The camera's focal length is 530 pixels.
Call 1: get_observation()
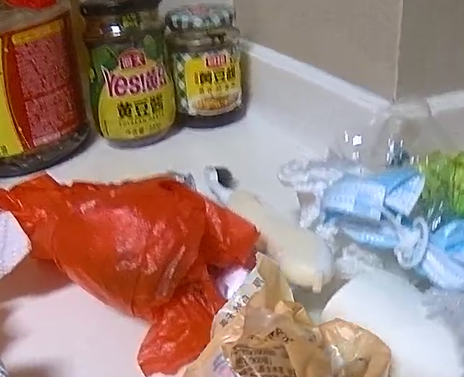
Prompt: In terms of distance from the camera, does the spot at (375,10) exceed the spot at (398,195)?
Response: yes

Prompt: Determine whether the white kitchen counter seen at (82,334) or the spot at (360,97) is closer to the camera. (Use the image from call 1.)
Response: white kitchen counter seen at (82,334)

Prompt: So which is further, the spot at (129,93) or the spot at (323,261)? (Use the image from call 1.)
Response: spot at (129,93)

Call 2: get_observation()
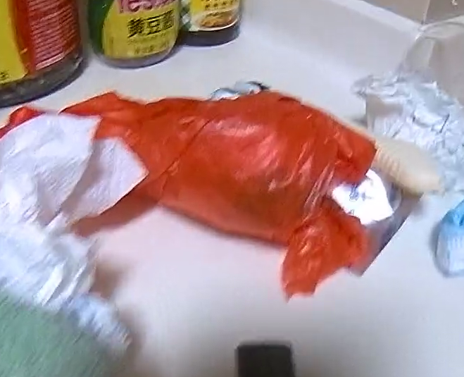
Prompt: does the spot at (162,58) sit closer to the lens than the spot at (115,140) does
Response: no

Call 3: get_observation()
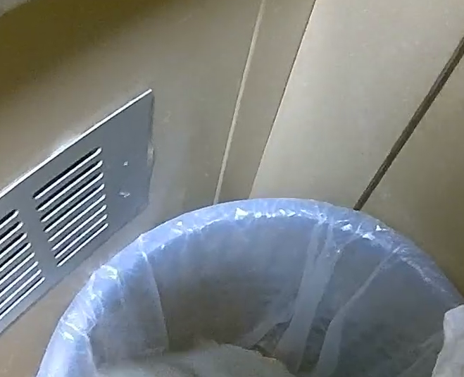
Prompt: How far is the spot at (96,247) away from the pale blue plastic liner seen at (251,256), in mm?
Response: 99

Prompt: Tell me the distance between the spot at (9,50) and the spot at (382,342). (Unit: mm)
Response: 272

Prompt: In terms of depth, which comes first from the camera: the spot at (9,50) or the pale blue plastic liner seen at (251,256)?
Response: spot at (9,50)

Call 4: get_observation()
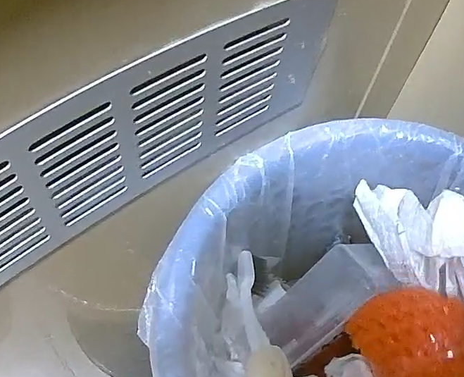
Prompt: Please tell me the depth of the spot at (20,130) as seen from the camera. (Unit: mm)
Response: 141

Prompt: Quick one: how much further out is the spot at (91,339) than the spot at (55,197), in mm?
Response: 119

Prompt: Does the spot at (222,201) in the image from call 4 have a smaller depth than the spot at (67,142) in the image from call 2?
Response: no

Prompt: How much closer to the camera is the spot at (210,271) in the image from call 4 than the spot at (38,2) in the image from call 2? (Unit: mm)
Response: 84

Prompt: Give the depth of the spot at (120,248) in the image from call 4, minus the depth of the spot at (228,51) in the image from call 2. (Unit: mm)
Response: -191

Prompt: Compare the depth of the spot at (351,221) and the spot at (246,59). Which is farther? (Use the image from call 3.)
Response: spot at (351,221)

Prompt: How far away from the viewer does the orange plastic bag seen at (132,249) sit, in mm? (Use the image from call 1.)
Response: 223

